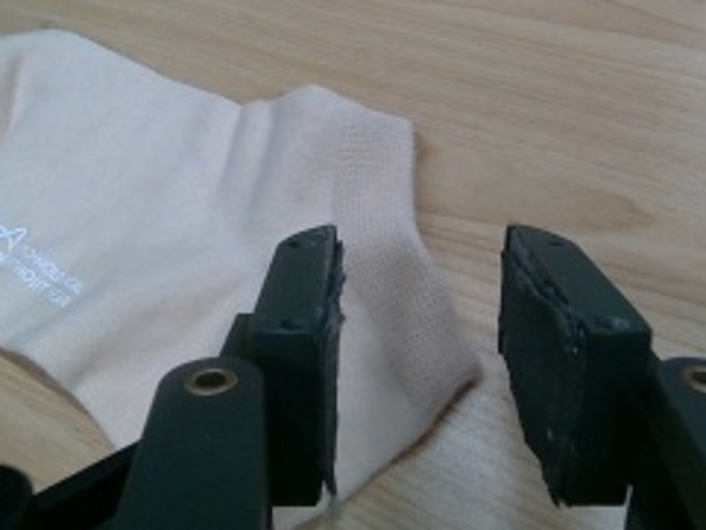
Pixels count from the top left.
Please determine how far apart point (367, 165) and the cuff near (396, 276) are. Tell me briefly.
They're about 3.2 centimeters apart.
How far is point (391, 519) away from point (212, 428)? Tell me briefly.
Somewhere around 6.1 centimeters.
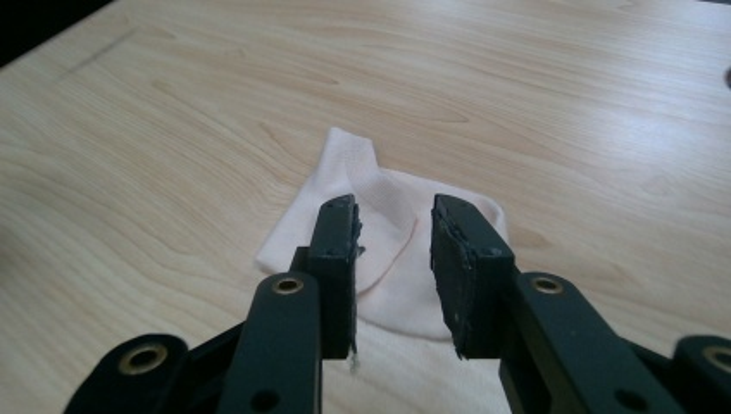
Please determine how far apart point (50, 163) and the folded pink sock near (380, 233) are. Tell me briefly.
They're about 24.4 centimeters apart.
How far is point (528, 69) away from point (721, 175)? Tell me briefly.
Somewhere around 12.2 centimeters.
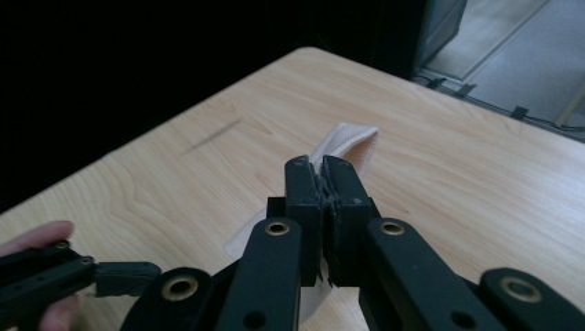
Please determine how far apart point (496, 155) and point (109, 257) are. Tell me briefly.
They're about 37.9 centimeters apart.
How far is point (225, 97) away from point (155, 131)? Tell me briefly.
Somewhere around 10.4 centimeters.
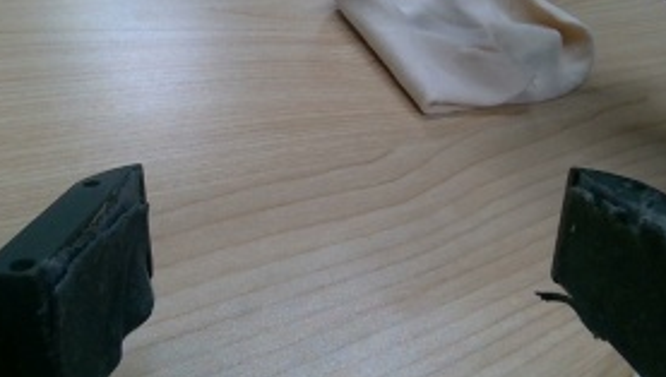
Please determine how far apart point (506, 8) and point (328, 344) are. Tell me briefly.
They're about 20.9 centimeters apart.
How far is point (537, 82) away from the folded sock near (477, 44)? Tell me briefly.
Somewhere around 3.3 centimeters.
